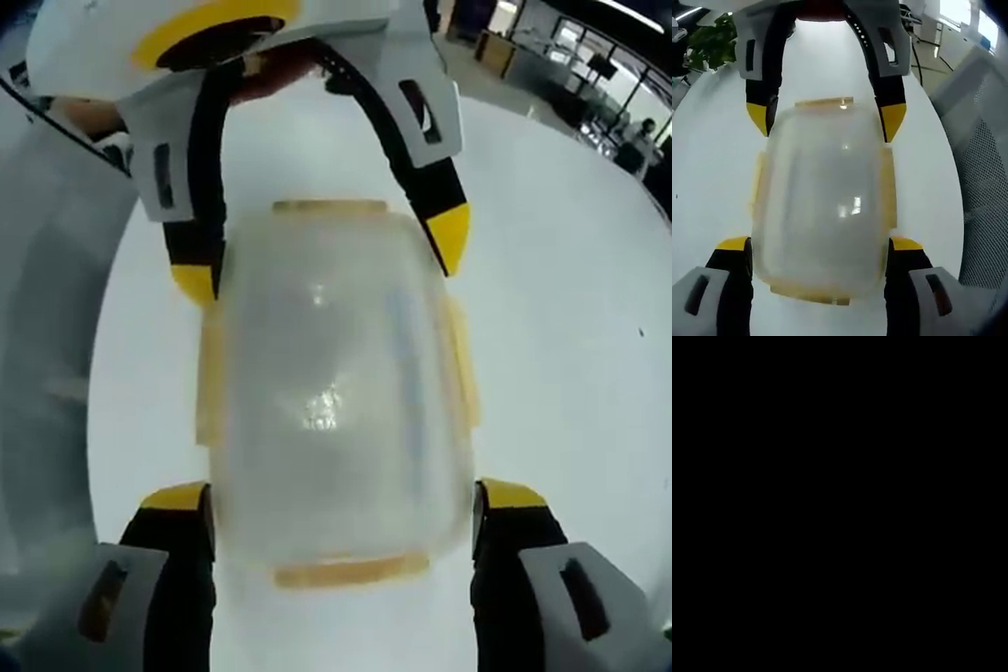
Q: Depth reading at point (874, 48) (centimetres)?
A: Around 7.1 cm
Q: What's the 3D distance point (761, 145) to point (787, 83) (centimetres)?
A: Around 16.5 cm
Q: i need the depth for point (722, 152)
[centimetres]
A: Around 23.0 cm
